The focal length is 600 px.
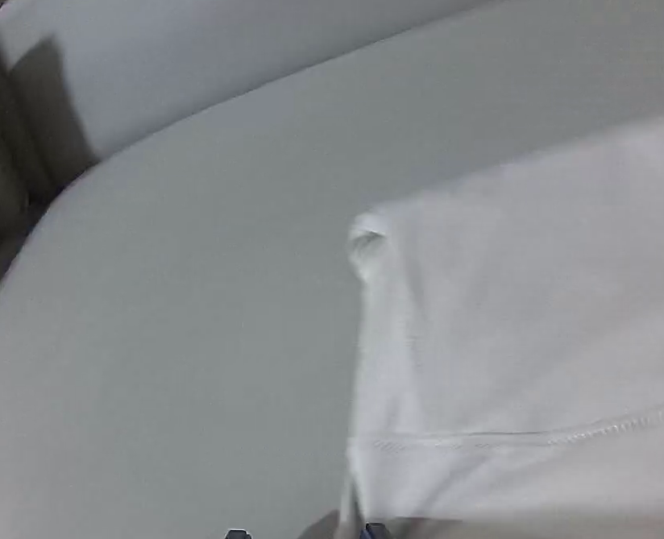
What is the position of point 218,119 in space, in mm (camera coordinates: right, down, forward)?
(-107, -149, 576)

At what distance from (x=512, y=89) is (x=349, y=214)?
152 millimetres

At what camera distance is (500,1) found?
1.821 ft

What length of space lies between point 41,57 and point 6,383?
47.3cm

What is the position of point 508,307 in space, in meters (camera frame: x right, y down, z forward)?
(0.061, 0.012, 0.206)

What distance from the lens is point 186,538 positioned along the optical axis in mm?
227

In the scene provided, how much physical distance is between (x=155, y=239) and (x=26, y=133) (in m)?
0.42

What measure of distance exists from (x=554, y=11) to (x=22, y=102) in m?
0.62

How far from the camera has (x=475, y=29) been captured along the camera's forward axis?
0.50 metres

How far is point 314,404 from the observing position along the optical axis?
10.12 inches

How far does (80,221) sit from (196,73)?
0.712 feet

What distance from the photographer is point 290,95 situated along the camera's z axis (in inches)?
21.29

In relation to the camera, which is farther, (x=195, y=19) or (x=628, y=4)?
(x=195, y=19)

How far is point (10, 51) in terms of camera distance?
68.2 cm

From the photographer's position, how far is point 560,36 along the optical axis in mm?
432

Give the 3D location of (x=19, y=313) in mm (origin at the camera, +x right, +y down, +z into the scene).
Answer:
(-262, 28, 466)

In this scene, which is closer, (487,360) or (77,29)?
(487,360)

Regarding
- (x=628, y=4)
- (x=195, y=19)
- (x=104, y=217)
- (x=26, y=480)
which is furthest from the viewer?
(x=195, y=19)

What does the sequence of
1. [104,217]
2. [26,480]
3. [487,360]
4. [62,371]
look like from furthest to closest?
[104,217] → [62,371] → [26,480] → [487,360]

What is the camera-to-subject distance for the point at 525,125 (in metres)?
0.35

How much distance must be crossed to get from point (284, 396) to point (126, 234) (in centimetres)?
26.5

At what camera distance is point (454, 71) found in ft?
1.47

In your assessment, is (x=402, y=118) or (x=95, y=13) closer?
(x=402, y=118)
